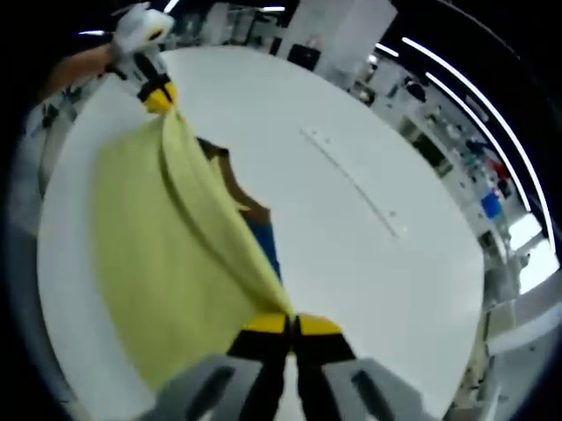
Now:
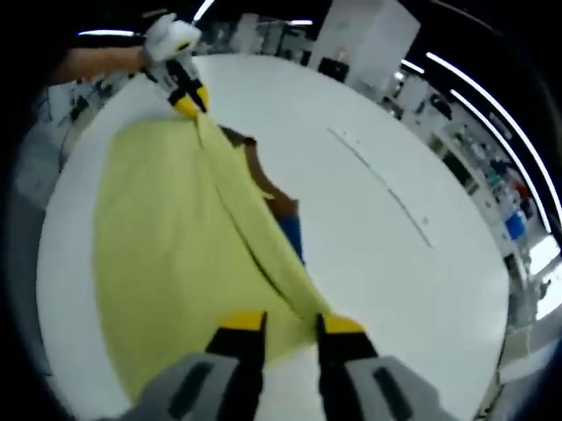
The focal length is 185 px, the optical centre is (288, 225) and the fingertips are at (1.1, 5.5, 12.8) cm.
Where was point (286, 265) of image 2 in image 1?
[261, 274]
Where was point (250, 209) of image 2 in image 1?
[226, 221]
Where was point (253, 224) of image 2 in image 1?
[229, 237]
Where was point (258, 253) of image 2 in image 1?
[235, 264]
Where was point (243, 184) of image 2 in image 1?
[218, 196]
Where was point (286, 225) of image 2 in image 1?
[260, 235]
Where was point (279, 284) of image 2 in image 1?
[255, 292]
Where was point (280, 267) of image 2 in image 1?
[255, 277]
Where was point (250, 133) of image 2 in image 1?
[223, 145]
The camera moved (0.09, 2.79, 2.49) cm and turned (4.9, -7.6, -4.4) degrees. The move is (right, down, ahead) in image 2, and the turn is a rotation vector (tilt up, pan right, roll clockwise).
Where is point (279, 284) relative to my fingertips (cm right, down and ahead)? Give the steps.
In image 1: (255, 292)
Lens distortion: small
With the camera's turn undone = (255, 292) rotated by (-4.9, 7.6, 4.4) degrees = (273, 307)
Disparity in y = 307 - 284 = 23 px
Pixels from centre = 307 - 225 = 82 px
Depth = (focal length * move down - pixels from centre * move ahead) / disparity = (185 * 2.79 - 82 * 2.49) / 23 = (516.15 - 204.18) / 23 = 311.97 / 23 = 13.6 cm
Right of the camera ~ -0.6 cm
Down from the camera ~ 4.5 cm
From the fingertips = (right, down, depth) - fingertips = (-0.6, 4.5, 13.6) - (1.1, 5.5, 12.8) = (-1.7, -1.0, 0.8) cm
Between the fingers? maybe
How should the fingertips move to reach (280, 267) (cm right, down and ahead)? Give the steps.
In image 1: (255, 277)
Lens distortion: small
With the camera's turn undone = (255, 277) rotated by (-4.9, 7.6, 4.4) degrees = (275, 292)
Disparity in y = 292 - 267 = 25 px
Pixels from centre = 292 - 225 = 67 px
Depth = (focal length * move down - pixels from centre * move ahead) / disparity = (185 * 2.79 - 67 * 2.49) / 25 = (516.15 - 166.83) / 25 = 349.32 / 25 = 14.0 cm
Right of the camera = (x - centre x) * depth / focal length = (280 - 288) * 14.0 / 185 = -0.6 cm
Down from the camera = (y - centre y) * depth / focal length = (267 - 225) * 14.0 / 185 = 3.2 cm
From the fingertips = (right, down, depth) - fingertips = (-0.6, 3.2, 14.0) - (1.1, 5.5, 12.8) = (-1.7, -2.3, 1.2) cm
Between the fingers? no
